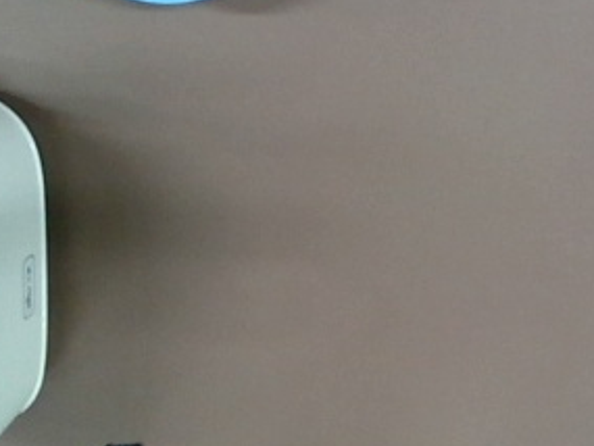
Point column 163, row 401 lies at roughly 60.3cm from the camera.
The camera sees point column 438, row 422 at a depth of 58.2cm.
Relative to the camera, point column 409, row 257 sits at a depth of 54.2cm.
